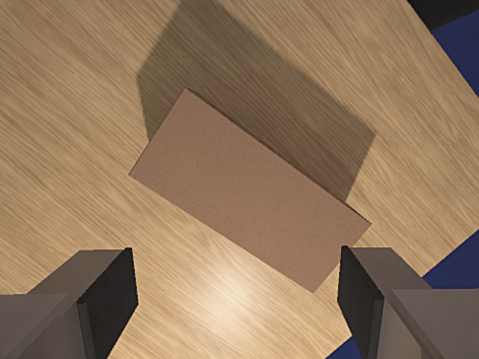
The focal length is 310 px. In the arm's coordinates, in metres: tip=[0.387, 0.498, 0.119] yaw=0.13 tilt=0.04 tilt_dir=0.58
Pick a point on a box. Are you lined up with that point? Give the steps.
Box: at (247, 192)
Spot straight below the gripper: (239, 174)
Error right in the image ~ 0.006 m
Error up in the image ~ -0.015 m
Image right, in the arm's axes = (cos(yaw), sin(yaw)) = (cos(0.13), sin(0.13)) = (0.992, 0.130)
Image up, in the arm's axes = (-sin(yaw), cos(yaw)) = (-0.130, 0.992)
Move = error right * image right + error up * image up = 0.006 * (0.992, 0.130) + (-0.015) * (-0.130, 0.992) = (0.008, -0.014) m
New position = tip + move = (0.387, 0.498) + (0.008, -0.014) = (0.395, 0.484) m
Distance to move = sqrt(0.008**2 + (-0.014)**2) = 0.016 m
Lined up (within 0.02 m)? 0.016 < 0.02, so yes
